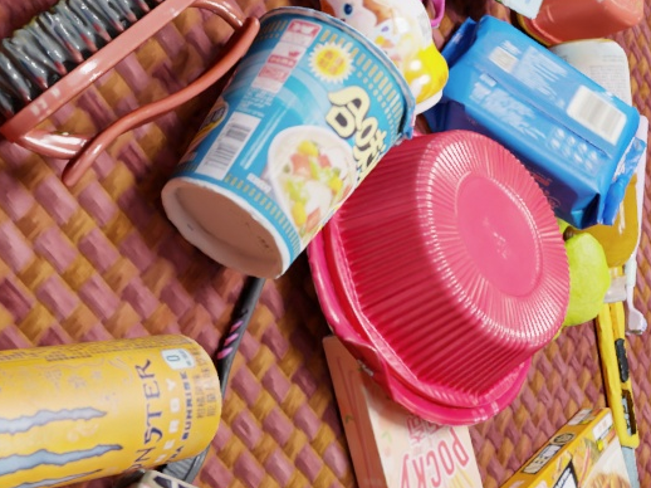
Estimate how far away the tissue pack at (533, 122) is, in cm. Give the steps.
Edge pixels: (443, 51), (630, 180)
Physical size across the line of sight ≈ 15.0 cm
Size in pixels = √((630 - 443)² + (180 - 51)²) = 227 px
Focal length ≈ 1150 px
Distance = focal length · physical size / size in pixels = 1150 · 15.0 / 227 = 76.0 cm
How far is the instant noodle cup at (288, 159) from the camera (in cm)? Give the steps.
Edge pixels: (360, 33), (227, 267)
Physical size across the line of sight ≈ 13.4 cm
Size in pixels = √((360 - 227)² + (267 - 33)²) = 269 px
Distance = focal length · physical size / size in pixels = 1150 · 13.4 / 269 = 57.3 cm
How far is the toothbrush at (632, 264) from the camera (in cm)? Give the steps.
Edge pixels: (640, 116), (638, 334)
Physical size across the line of sight ≈ 17.8 cm
Size in pixels = √((640 - 638)² + (334 - 116)²) = 218 px
Distance = focal length · physical size / size in pixels = 1150 · 17.8 / 218 = 93.9 cm
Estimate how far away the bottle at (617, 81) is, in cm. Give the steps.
Edge pixels: (572, 40), (630, 302)
Physical size across the line of sight ≈ 19.5 cm
Size in pixels = √((630 - 572)² + (302 - 40)²) = 268 px
Distance = focal length · physical size / size in pixels = 1150 · 19.5 / 268 = 83.7 cm
